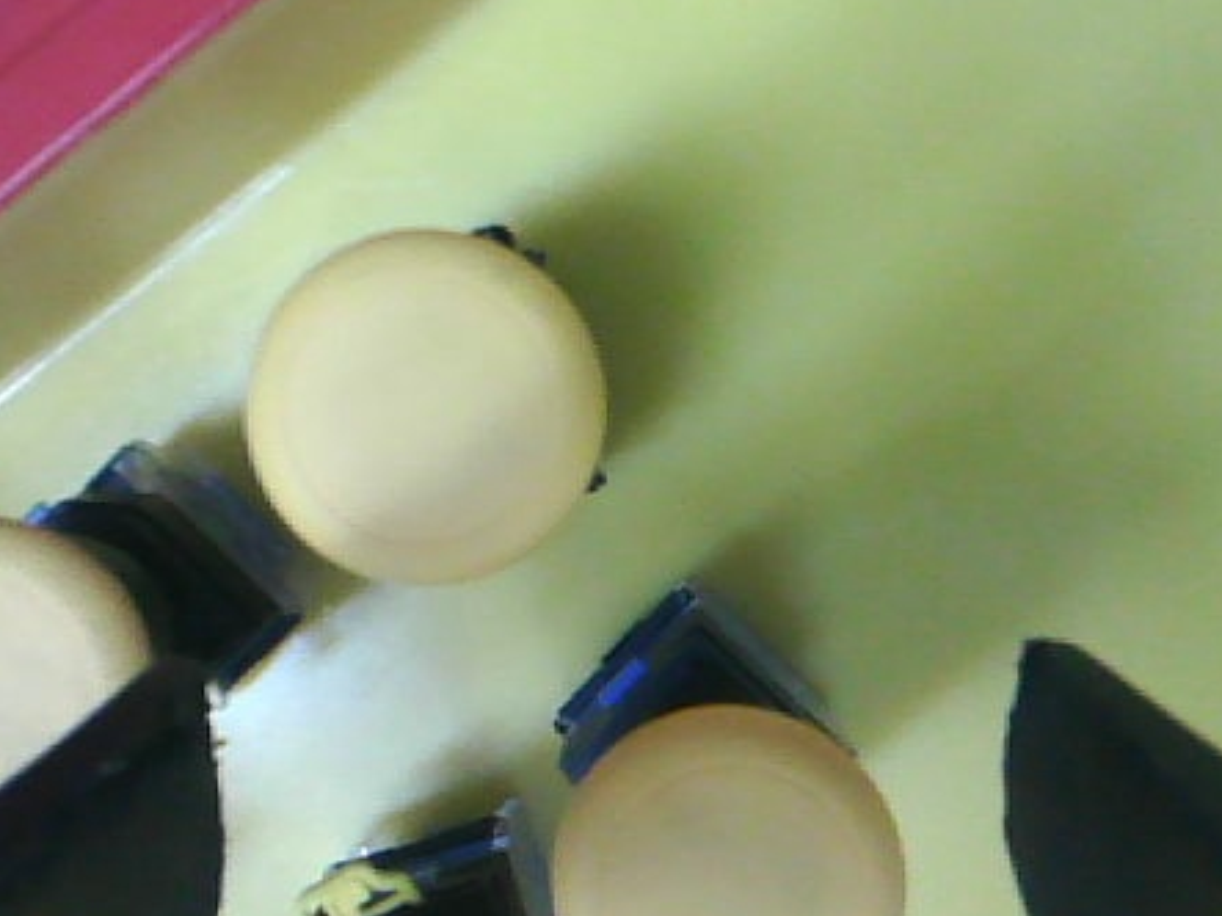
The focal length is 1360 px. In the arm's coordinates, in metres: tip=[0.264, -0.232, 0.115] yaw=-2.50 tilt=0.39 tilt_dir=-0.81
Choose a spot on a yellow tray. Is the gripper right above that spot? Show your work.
Yellow tray: at (991, 139)
Spot straight below the gripper: (665, 613)
Gap right in the picture ~ 0.052 m
Gap up in the picture ~ 0.072 m
Picture right, in the arm's axes = (cos(yaw), sin(yaw)) = (cos(-2.50), sin(-2.50)) = (-0.801, -0.598)
Picture up, in the arm's axes = (-sin(yaw), cos(yaw)) = (0.598, -0.801)
Move = gap right * picture right + gap up * picture up = 0.052 * (-0.801, -0.598) + 0.072 * (0.598, -0.801) = (0.001, -0.089) m
Target = tip + move = (0.264, -0.232) + (0.001, -0.089) = (0.265, -0.321) m
Distance to move = sqrt(0.001**2 + (-0.089)**2) = 0.089 m
Lined up (within 0.02 m)? 0.089 >= 0.02, so no
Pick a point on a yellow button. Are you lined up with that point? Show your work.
Yellow button: at (729, 851)
Spot straight below the gripper: (665, 613)
Gap right in the picture ~ 0.008 m
Gap up in the picture ~ -0.017 m
Picture right, in the arm's axes = (cos(yaw), sin(yaw)) = (cos(-2.50), sin(-2.50)) = (-0.801, -0.598)
Picture up, in the arm's axes = (-sin(yaw), cos(yaw)) = (0.598, -0.801)
Move = gap right * picture right + gap up * picture up = 0.008 * (-0.801, -0.598) + (-0.017) * (0.598, -0.801) = (-0.017, 0.009) m
Target = tip + move = (0.264, -0.232) + (-0.017, 0.009) = (0.247, -0.223) m
Distance to move = sqrt((-0.017)**2 + 0.009**2) = 0.019 m
Lined up (within 0.02 m)? 0.019 < 0.02, so yes
